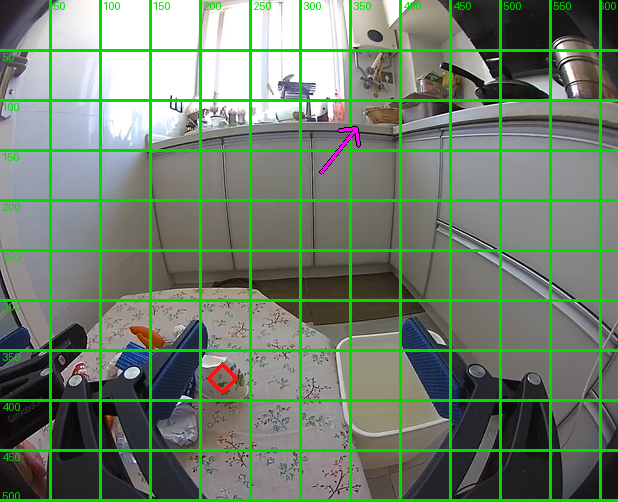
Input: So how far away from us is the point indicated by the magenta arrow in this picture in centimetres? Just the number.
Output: 94.8
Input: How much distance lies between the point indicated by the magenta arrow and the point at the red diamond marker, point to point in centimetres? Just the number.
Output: 105.5
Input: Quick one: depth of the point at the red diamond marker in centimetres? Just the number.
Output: 29.0
